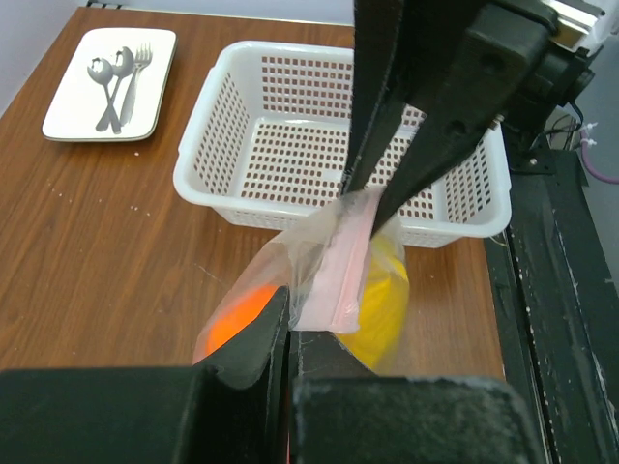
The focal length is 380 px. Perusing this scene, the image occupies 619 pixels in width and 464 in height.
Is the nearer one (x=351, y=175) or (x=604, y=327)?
(x=351, y=175)

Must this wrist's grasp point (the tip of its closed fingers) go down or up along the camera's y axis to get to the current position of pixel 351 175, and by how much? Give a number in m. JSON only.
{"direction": "up", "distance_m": 0.055}

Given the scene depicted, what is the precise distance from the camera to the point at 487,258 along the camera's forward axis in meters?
0.479

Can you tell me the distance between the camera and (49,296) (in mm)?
426

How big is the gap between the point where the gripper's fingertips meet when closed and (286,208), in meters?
0.233

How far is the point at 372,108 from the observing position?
168mm

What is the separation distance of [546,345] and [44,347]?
54.8 centimetres

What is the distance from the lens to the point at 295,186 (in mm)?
507

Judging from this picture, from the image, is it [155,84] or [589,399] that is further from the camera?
[155,84]

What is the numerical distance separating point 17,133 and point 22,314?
291 mm

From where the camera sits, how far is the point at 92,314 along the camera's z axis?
418mm

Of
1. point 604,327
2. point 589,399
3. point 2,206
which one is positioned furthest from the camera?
point 2,206

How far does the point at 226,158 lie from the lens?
48.4 cm

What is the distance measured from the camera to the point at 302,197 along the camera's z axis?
49.8 centimetres

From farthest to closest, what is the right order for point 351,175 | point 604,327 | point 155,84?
point 155,84 > point 604,327 > point 351,175

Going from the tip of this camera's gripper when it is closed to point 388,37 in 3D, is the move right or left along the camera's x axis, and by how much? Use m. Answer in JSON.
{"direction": "right", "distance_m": 0.036}

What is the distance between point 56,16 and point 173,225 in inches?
19.82

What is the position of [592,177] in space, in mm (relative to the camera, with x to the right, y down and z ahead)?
(394, -82, 531)

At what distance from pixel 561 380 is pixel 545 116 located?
35.3 cm

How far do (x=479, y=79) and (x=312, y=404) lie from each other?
13.6cm

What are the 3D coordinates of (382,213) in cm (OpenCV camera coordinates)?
(3.4, -1.1, 19.2)

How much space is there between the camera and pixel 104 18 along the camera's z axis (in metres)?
0.692

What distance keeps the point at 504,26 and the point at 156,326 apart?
413 mm

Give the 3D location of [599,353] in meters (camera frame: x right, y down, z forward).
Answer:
(0.311, 0.130, 0.409)

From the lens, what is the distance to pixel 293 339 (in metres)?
0.093

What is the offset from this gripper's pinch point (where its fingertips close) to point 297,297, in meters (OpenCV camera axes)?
(0.002, -0.003, -0.017)

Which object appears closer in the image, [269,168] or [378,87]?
[378,87]
